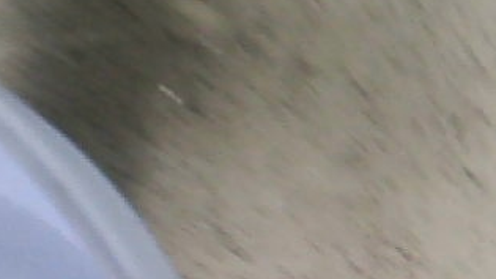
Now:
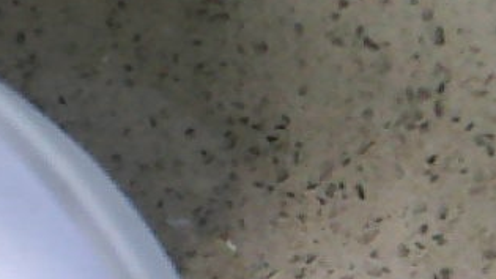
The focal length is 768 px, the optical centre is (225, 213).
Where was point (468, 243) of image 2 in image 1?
out of view
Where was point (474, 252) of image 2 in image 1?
out of view
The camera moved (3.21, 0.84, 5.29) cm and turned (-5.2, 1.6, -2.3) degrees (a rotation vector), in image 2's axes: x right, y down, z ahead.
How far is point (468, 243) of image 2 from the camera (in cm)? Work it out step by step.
Match in image 1: out of view, so can't triangulate
Estimated depth ≈ 15.1 cm
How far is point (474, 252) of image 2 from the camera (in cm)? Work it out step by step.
Match in image 1: out of view, so can't triangulate
Estimated depth ≈ 15.1 cm
